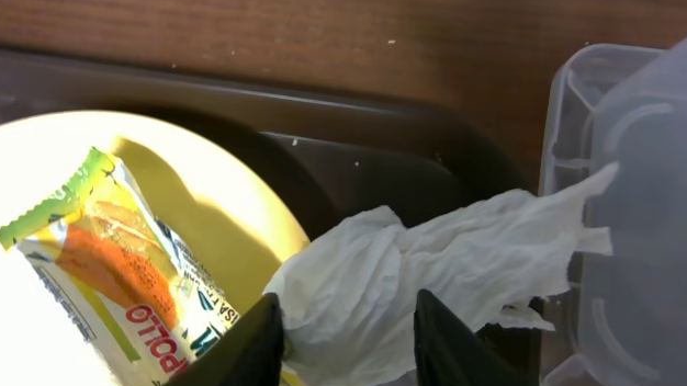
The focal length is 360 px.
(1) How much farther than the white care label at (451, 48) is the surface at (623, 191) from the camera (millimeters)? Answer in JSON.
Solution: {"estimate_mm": null}
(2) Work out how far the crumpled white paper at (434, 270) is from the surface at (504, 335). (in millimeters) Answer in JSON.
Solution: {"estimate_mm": 56}
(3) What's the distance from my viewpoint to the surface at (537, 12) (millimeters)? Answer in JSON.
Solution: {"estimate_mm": 152}
